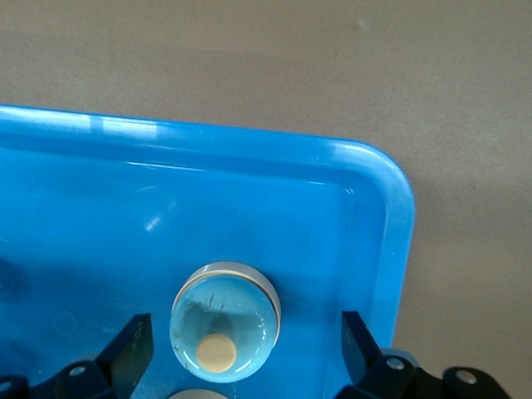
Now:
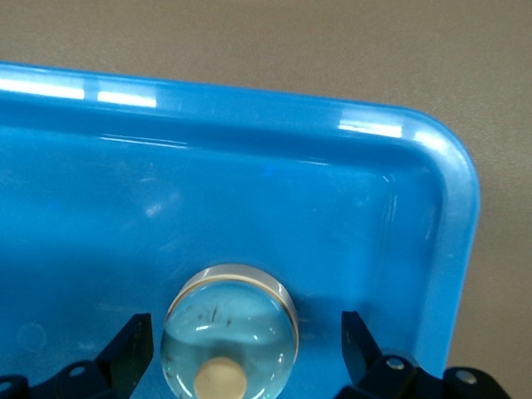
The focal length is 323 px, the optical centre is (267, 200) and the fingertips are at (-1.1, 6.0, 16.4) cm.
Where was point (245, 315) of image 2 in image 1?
[235, 301]
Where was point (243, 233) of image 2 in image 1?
[234, 236]
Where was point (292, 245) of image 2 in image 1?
[273, 245]
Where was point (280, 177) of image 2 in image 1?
[264, 191]
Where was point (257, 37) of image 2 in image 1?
[242, 79]
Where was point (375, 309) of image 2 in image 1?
[341, 295]
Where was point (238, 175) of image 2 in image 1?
[228, 190]
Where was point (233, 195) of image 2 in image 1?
[225, 206]
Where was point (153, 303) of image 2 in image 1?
[162, 294]
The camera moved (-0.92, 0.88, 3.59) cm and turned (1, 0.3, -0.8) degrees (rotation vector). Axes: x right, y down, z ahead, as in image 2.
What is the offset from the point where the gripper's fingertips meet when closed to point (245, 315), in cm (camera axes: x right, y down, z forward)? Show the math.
Same point in image 1: (235, 301)
Lens distortion: small
Without the rotation = (235, 301) rotated by (-1, -0.3, 0.8) degrees = (232, 307)
Parallax in x = 232 - 245 = -13 px
Pixels from centre = 232 - 267 = -35 px
Depth = (focal length * move right - pixels from centre * move ahead) / parallax = (323 * (-0.92) - (-35) * 3.59) / (-13) = (-297.16 - (-125.65)) / (-13) = -171.51 / (-13) = 13.2 cm
Right of the camera = (x - centre x) * depth / focal length = (245 - 267) * 13.2 / 323 = -0.9 cm
Down from the camera = (y - centre y) * depth / focal length = (315 - 200) * 13.2 / 323 = 4.7 cm
Offset = (right, down, depth) - fingertips = (-0.9, 4.7, 13.2) - (-1.1, 6.0, 16.4) = (0.2, -1.3, -3.2) cm
Between the fingers? maybe
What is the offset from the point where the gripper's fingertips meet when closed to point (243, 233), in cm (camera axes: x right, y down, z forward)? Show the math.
Same point in image 1: (234, 236)
Lens distortion: small
Without the rotation = (234, 236) rotated by (-1, -0.3, 0.8) degrees = (232, 241)
Parallax in x = 232 - 243 = -11 px
Pixels from centre = 232 - 267 = -35 px
Depth = (focal length * move right - pixels from centre * move ahead) / parallax = (323 * (-0.92) - (-35) * 3.59) / (-11) = (-297.16 - (-125.65)) / (-11) = -171.51 / (-11) = 15.6 cm
Right of the camera = (x - centre x) * depth / focal length = (243 - 267) * 15.6 / 323 = -1.2 cm
Down from the camera = (y - centre y) * depth / focal length = (233 - 200) * 15.6 / 323 = 1.6 cm
Offset = (right, down, depth) - fingertips = (-1.2, 1.6, 15.6) - (-1.1, 6.0, 16.4) = (-0.1, -4.4, -0.8) cm
Between the fingers? no
